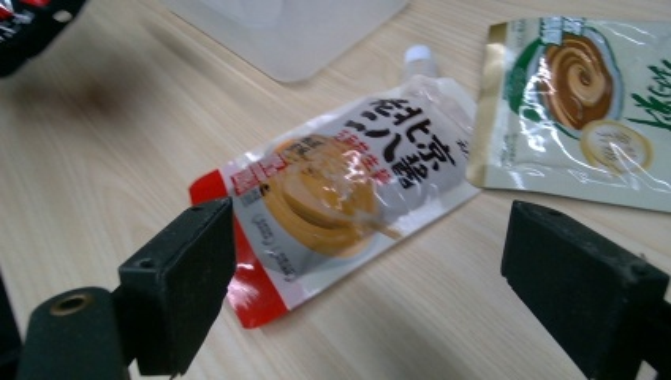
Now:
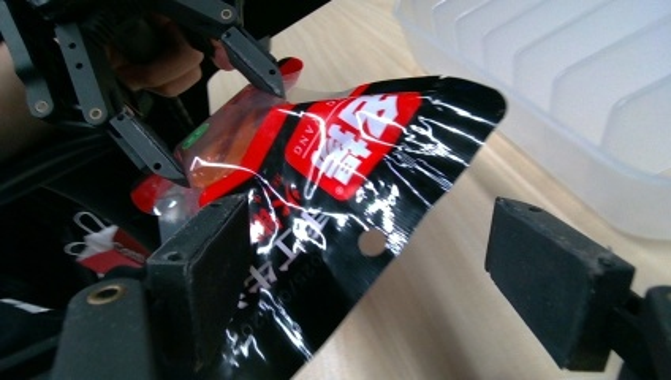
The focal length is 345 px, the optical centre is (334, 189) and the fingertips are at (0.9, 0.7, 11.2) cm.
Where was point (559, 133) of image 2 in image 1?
[221, 14]
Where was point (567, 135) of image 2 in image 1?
[224, 14]
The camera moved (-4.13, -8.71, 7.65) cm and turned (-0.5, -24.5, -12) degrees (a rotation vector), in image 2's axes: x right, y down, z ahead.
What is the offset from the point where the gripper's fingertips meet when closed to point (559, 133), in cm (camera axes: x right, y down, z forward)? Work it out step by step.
Match in image 1: (221, 14)
Lens distortion: small
Corrected for the turn = (221, 14) rotated by (0.5, 24.5, 12) degrees = (409, 10)
Parallax in x = 409 - 559 = -150 px
Pixels from centre = 409 - 334 = 75 px
Depth = (focal length * move right - pixels from centre * move ahead) / parallax = (345 * (-4.13) - 75 * 7.65) / (-150) = (-1424.85 - 573.75) / (-150) = -1998.6 / (-150) = 13.3 cm
Right of the camera = (x - centre x) * depth / focal length = (559 - 334) * 13.3 / 345 = 8.7 cm
Down from the camera = (y - centre y) * depth / focal length = (133 - 189) * 13.3 / 345 = -2.2 cm
From the fingertips = (right, down, depth) - fingertips = (8.7, -2.2, 13.3) - (0.9, 0.7, 11.2) = (7.8, -2.9, 2.1) cm
Between the fingers? no
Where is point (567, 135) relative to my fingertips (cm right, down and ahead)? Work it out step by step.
Match in image 1: (224, 14)
Lens distortion: small
Corrected for the turn = (224, 14) rotated by (0.5, 24.5, 12) degrees = (412, 10)
Parallax in x = 412 - 567 = -155 px
Pixels from centre = 412 - 334 = 78 px
Depth = (focal length * move right - pixels from centre * move ahead) / parallax = (345 * (-4.13) - 78 * 7.65) / (-155) = (-1424.85 - 596.7) / (-155) = -2021.55 / (-155) = 13.0 cm
Right of the camera = (x - centre x) * depth / focal length = (567 - 334) * 13.0 / 345 = 8.8 cm
Down from the camera = (y - centre y) * depth / focal length = (135 - 189) * 13.0 / 345 = -2.0 cm
From the fingertips = (right, down, depth) - fingertips = (8.8, -2.0, 13.0) - (0.9, 0.7, 11.2) = (7.9, -2.7, 1.8) cm
Between the fingers? no
